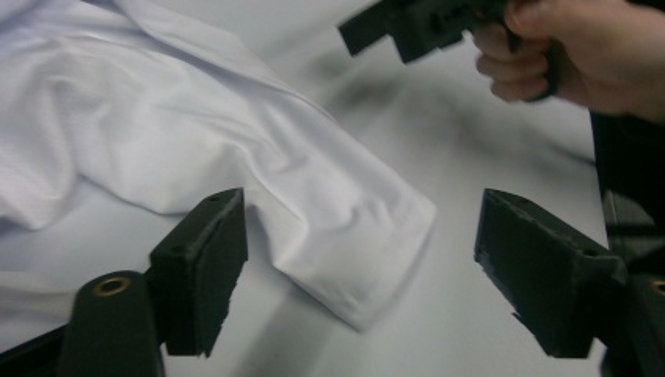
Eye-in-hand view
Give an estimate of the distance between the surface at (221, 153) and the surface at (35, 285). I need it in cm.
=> 9.8
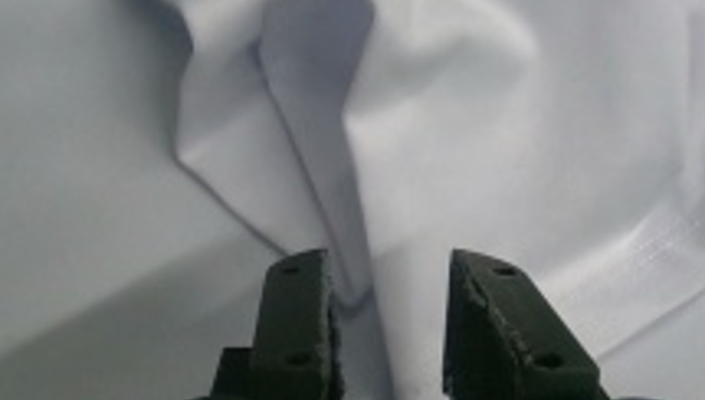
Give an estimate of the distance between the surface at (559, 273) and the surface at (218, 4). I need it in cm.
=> 8.7
